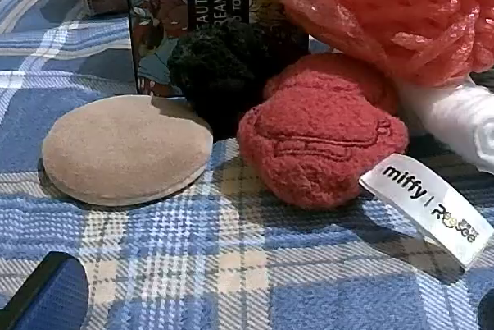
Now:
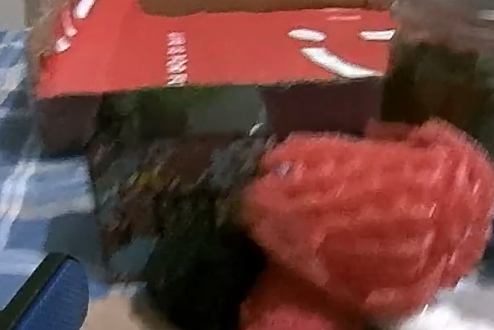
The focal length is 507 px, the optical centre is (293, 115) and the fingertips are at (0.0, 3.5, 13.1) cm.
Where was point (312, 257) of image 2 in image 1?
[338, 9]
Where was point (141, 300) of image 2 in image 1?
[164, 96]
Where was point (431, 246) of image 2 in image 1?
out of view
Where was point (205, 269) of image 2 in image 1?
[229, 38]
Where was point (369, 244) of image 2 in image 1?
out of view
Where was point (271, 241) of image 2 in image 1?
[298, 4]
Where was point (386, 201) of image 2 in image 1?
out of view
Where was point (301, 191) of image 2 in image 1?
out of view
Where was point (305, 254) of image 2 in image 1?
[331, 7]
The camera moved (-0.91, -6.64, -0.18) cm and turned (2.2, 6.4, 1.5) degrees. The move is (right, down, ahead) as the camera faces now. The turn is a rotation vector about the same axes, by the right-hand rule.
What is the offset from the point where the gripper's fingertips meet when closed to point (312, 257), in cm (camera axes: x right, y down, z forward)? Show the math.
In image 1: (338, 9)
Lens distortion: small
Without the rotation = (338, 9) rotated by (-2.2, -6.4, -1.5) degrees = (279, 29)
Disparity in y = 29 - 257 = -228 px
Pixels from centre = 29 - 115 = -86 px
Depth = (focal length * move down - pixels from centre * move ahead) / disparity = (507 * (-6.64) - (-86) * (-0.18)) / (-228) = (-3366.48 - 15.48) / (-228) = -3381.96 / (-228) = 14.8 cm
Right of the camera = (x - centre x) * depth / focal length = (312 - 293) * 14.8 / 507 = 0.6 cm
Down from the camera = (y - centre y) * depth / focal length = (257 - 115) * 14.8 / 507 = 4.1 cm
Offset = (right, down, depth) - fingertips = (0.6, 4.1, 14.8) - (0.0, 3.5, 13.1) = (0.6, 0.6, 1.7) cm
Would the fingertips close on that exact spot? no
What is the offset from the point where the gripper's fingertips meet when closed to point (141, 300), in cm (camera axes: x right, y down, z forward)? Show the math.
In image 1: (164, 96)
Lens distortion: too large to triangulate
Depth ~ 17.3 cm
Right of the camera ~ -5.6 cm
Down from the camera ~ 6.8 cm
Offset = (right, down, depth) - fingertips = (-5.6, 6.8, 17.3) - (0.0, 3.5, 13.1) = (-5.6, 3.3, 4.2) cm
Would the fingertips close on that exact spot? no
